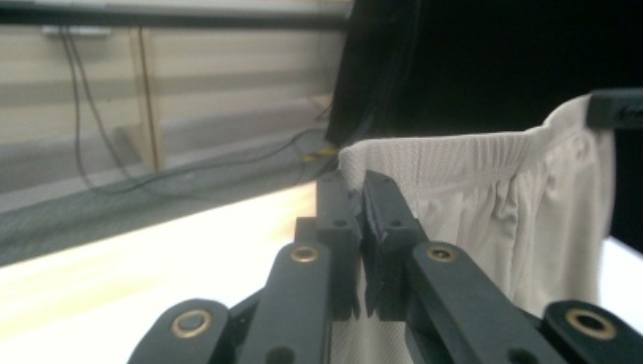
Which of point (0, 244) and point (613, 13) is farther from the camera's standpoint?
point (0, 244)

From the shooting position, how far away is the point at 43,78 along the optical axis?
1059 mm

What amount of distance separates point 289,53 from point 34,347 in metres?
1.575

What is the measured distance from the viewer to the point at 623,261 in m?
0.470

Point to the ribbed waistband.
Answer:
(428,159)

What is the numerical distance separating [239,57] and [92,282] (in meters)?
1.326

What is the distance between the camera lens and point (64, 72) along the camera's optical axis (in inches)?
42.72

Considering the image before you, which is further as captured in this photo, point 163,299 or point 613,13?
point 613,13

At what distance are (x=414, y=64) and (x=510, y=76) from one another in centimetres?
34.9

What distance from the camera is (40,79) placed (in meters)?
1.055

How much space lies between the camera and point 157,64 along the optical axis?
1.270 meters

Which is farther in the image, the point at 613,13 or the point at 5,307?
the point at 613,13

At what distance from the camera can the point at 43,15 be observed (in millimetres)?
923

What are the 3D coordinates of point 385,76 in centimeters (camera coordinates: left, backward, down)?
(-25.8, -138.2, -42.5)

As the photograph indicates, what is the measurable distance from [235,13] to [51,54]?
2.009 ft

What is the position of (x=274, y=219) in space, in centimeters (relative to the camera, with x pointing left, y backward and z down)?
(6.0, -44.3, 4.8)

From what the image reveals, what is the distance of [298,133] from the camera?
1936mm

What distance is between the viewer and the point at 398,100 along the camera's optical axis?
137.7 cm
